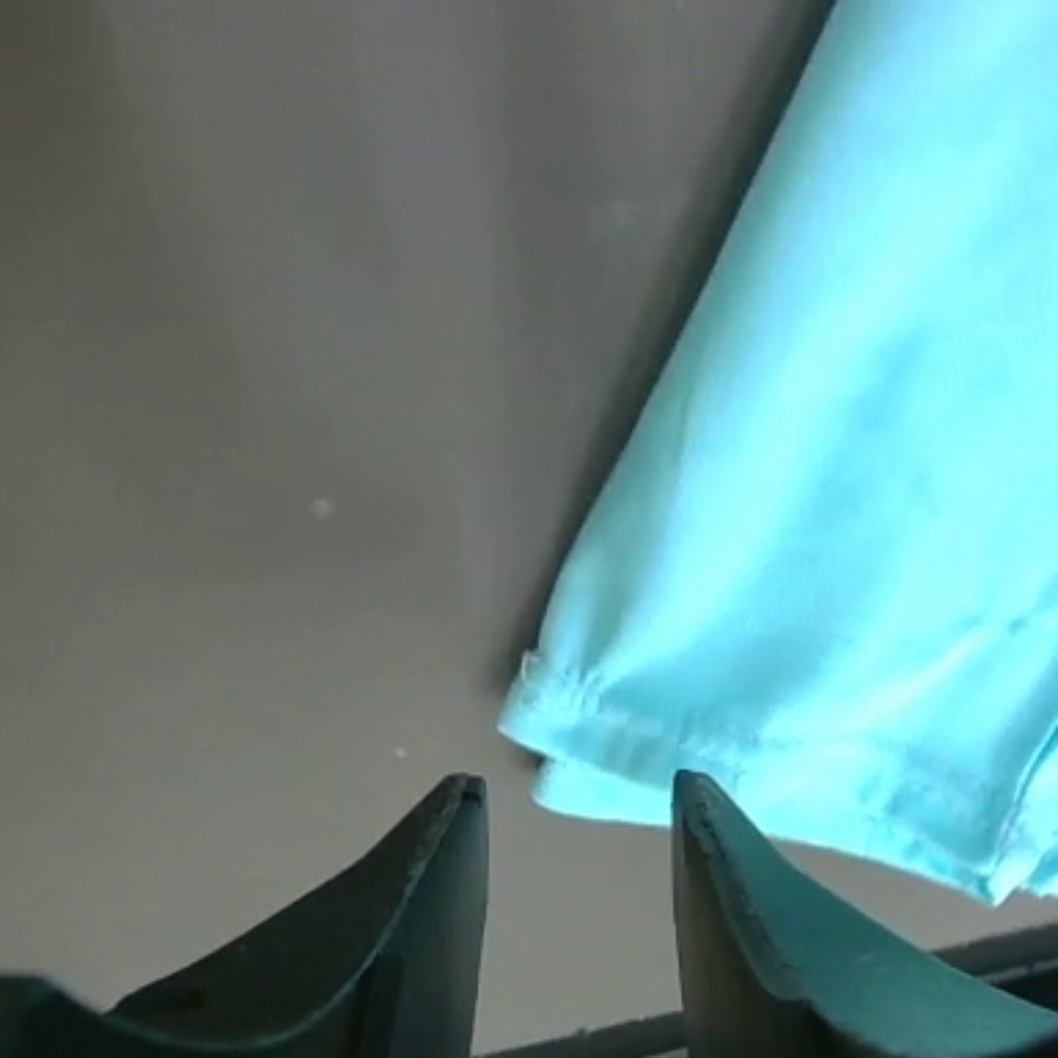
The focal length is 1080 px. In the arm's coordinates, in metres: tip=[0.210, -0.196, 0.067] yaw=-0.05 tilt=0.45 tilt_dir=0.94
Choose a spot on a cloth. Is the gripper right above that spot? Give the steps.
Cloth: at (1004, 542)
Going straight down, the gripper lands at: (500, 622)
Offset right in the picture ≈ 0.101 m
Offset up in the picture ≈ 0.005 m
Picture right, in the arm's axes = (cos(yaw), sin(yaw)) = (cos(-0.05), sin(-0.05)) = (0.999, -0.050)
Picture up, in the arm's axes = (-sin(yaw), cos(yaw)) = (0.050, 0.999)
Move = offset right * picture right + offset up * picture up = 0.101 * (0.999, -0.050) + 0.005 * (0.050, 0.999) = (0.101, 0.000) m
Target = tip + move = (0.210, -0.196) + (0.101, 0.000) = (0.311, -0.196) m
Length of the move = sqrt(0.101^2 + 0.000^2) = 0.101 m
Lined up (within 0.02 m)? 0.101 >= 0.02, so no
